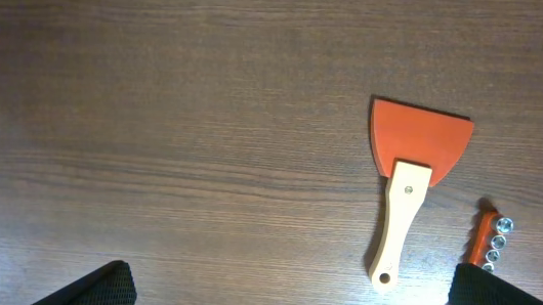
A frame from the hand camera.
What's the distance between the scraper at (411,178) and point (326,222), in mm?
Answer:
92 mm
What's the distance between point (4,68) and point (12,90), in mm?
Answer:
24 mm
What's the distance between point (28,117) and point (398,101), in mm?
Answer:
375 mm
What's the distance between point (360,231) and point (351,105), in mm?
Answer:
126 mm
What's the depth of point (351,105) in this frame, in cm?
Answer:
32.3 cm
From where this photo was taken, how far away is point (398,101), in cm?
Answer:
31.8 cm
